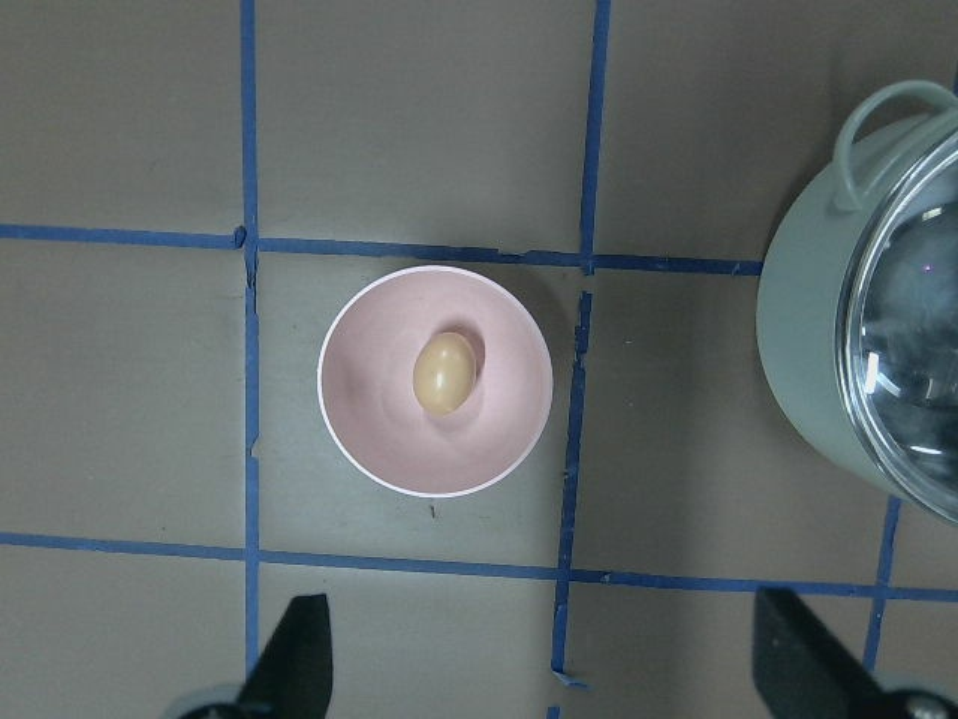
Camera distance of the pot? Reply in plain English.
I'd say 397 mm.
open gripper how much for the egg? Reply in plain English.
roughly 42 mm
